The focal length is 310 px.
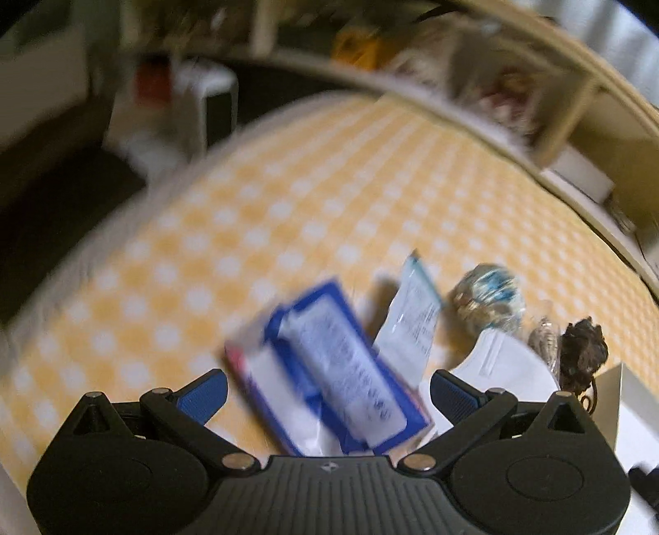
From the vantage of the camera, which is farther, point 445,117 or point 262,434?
point 445,117

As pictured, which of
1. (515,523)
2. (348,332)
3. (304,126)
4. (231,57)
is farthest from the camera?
(231,57)

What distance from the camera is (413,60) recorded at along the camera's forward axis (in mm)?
477

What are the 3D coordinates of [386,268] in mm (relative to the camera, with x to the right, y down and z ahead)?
(53, -29, 282)

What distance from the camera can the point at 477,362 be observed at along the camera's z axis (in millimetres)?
218

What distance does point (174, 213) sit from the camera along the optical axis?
257 millimetres

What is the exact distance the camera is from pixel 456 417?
4.27 inches

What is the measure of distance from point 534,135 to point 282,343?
0.67 meters

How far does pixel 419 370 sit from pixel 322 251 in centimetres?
13.3

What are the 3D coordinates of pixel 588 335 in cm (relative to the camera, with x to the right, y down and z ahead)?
(27.6, 3.8, 23.8)

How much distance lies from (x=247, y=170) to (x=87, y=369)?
0.808ft

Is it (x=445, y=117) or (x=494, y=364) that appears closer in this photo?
(x=494, y=364)

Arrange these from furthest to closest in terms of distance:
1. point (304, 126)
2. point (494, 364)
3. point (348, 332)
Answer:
1. point (304, 126)
2. point (494, 364)
3. point (348, 332)

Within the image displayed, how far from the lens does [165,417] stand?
0.07 m

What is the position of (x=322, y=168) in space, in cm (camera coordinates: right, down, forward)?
(-0.8, -15.1, 33.2)

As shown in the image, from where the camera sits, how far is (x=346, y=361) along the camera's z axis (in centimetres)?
17.3

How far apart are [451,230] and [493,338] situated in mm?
156

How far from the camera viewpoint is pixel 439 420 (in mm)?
186

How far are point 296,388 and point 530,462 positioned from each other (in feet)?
0.47

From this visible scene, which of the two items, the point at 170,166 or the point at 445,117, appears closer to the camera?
the point at 445,117

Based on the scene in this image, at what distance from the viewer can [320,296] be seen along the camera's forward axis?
0.19 meters

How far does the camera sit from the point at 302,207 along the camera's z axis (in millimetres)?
292

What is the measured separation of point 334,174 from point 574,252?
1.324 feet
